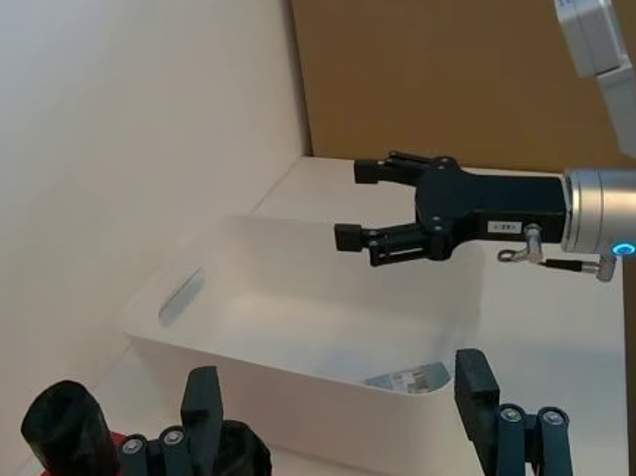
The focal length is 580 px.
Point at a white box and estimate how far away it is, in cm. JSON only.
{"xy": [293, 316], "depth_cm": 64.5}
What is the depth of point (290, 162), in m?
0.991
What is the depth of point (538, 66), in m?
0.813
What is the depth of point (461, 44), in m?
0.838
